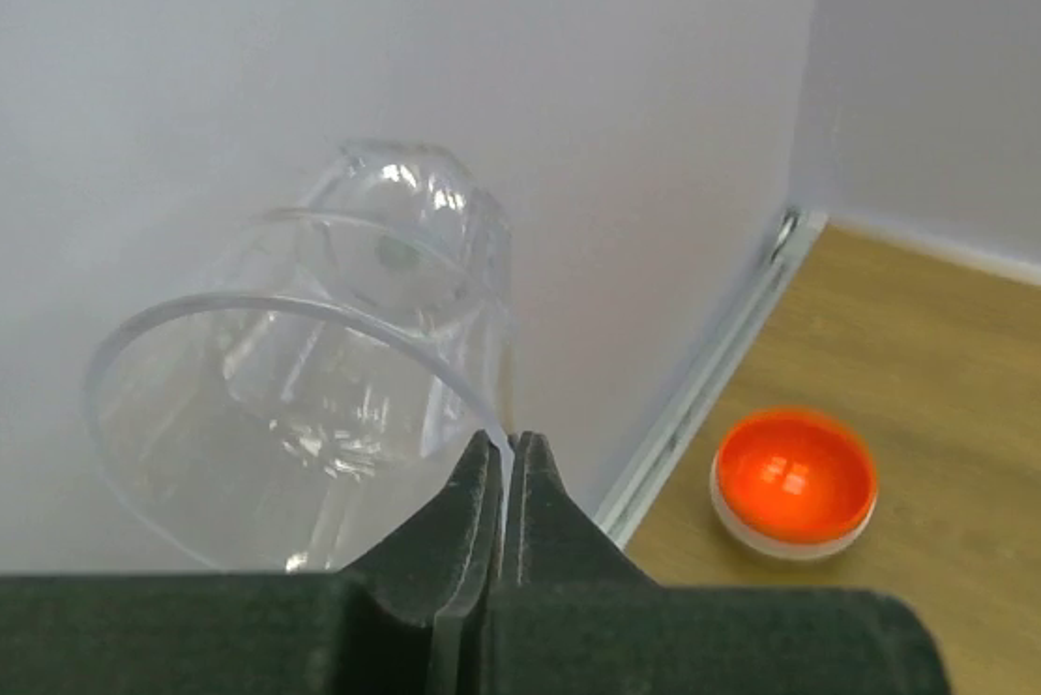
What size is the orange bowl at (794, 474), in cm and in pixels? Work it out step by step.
True size: about 11.6 cm
Opposite edges: (712, 483), (877, 483)
Size in the image = 877 - 712 = 165 px
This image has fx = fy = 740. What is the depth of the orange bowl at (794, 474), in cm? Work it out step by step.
Distance from the camera = focal length * true size / size in the image = 740 * 11.6 / 165 = 52.0 cm
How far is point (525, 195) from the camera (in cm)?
38.6
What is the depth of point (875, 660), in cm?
3.1
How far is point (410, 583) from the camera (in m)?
0.074
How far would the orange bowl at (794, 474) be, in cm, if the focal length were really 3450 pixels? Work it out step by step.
Distance from the camera = focal length * true size / size in the image = 3450 * 11.6 / 165 = 242.5 cm
